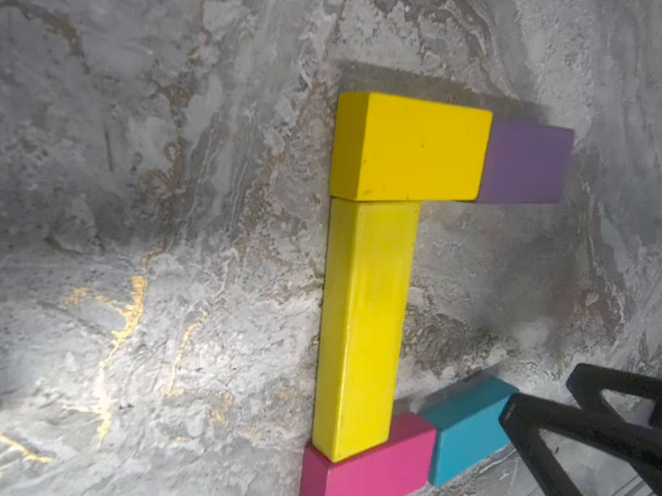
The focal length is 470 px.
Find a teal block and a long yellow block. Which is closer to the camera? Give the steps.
Teal block: pixel (470, 437), depth ≈ 22.0 cm
Long yellow block: pixel (372, 230), depth ≈ 15.1 cm
Depths: 15.1 < 22.0
Answer: long yellow block
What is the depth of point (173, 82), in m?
0.119
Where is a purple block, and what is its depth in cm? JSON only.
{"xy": [526, 163], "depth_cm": 18.6}
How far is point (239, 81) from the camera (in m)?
0.129
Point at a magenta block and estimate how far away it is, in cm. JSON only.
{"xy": [344, 490], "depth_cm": 17.9}
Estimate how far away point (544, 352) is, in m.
0.270
